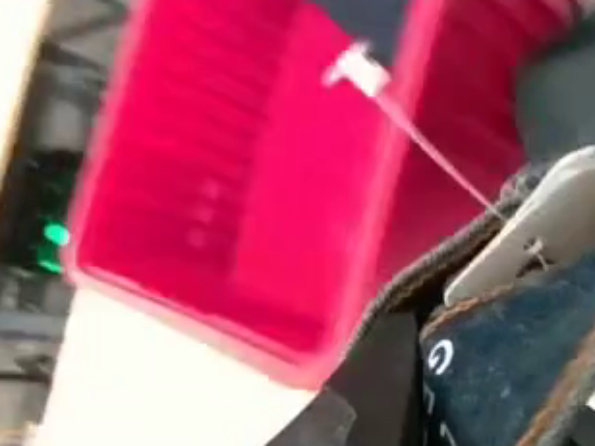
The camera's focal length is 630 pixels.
point (313, 153) camera distance	76.9 centimetres
Euclidean point (379, 269)–point (174, 273)	38.2 centimetres
closest to lens, point (176, 435) or point (174, 273)	point (174, 273)
closer one (point (296, 234), point (379, 269))	point (379, 269)
